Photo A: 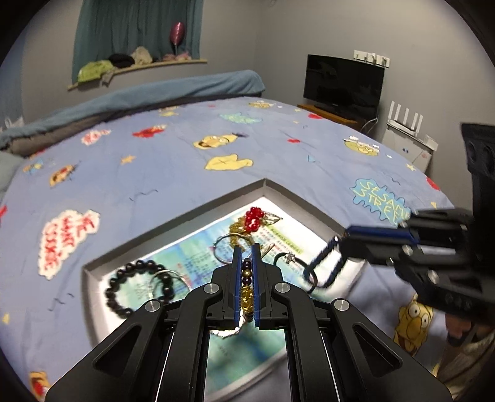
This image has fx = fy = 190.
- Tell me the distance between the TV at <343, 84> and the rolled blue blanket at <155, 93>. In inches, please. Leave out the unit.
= 53
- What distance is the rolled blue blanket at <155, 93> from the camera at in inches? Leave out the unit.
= 33
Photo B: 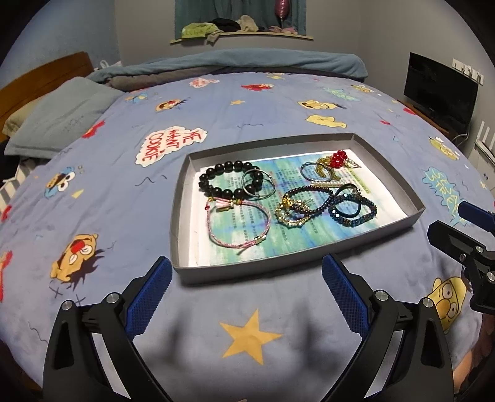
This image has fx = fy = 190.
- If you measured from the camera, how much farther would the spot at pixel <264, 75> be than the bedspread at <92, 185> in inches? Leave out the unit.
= 21
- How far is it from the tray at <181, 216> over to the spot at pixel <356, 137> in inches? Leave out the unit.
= 12
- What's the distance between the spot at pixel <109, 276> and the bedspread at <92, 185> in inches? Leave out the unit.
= 9
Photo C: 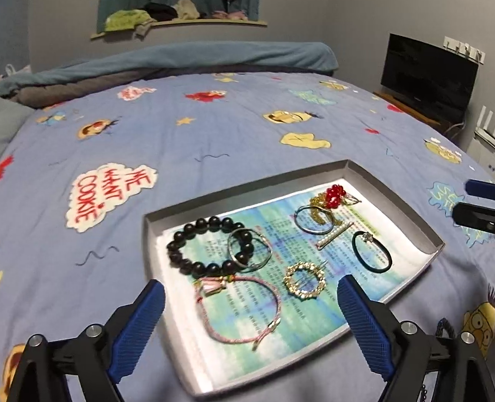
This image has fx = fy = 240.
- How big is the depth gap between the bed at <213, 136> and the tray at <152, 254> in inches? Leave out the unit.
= 9
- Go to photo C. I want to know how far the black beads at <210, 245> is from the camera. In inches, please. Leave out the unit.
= 10
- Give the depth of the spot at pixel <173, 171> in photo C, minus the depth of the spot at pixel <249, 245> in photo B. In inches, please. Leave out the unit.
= 6
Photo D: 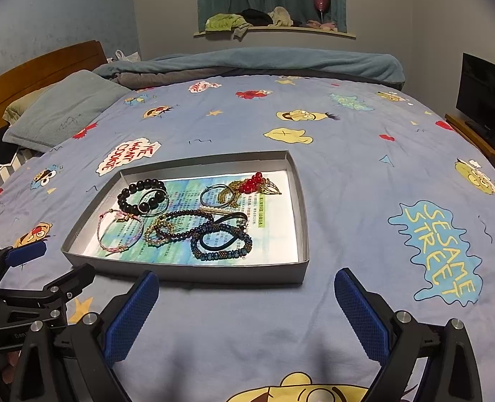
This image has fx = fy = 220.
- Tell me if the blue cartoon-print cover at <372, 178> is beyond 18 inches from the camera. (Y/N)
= N
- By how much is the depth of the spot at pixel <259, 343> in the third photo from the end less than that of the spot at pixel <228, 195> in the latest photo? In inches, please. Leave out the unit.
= 7
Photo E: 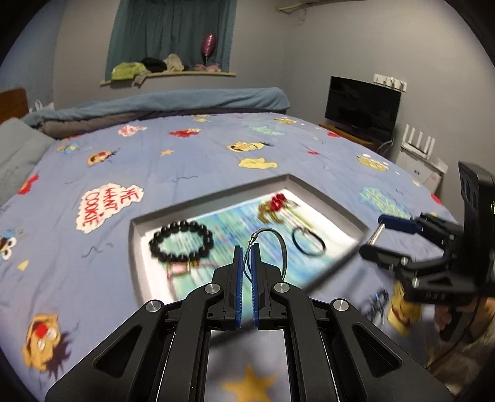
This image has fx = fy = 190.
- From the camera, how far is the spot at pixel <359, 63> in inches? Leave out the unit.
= 47
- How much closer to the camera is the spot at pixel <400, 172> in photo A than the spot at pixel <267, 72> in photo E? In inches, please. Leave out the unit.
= 67
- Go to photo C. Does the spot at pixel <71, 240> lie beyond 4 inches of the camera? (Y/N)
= Y
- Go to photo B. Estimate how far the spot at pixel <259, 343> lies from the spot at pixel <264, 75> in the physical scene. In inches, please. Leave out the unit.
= 41
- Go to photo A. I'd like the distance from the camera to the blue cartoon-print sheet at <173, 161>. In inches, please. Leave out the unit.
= 16
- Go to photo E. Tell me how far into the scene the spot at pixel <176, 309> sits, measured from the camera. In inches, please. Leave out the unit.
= 3
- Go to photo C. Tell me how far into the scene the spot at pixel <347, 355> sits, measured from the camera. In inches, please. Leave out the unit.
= 6
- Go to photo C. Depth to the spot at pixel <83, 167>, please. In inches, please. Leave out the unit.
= 14
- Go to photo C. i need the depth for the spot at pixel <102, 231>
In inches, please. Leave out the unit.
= 10
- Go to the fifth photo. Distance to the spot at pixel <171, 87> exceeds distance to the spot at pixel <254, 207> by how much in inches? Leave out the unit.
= 56
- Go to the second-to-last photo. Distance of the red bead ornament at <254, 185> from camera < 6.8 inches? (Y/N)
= N
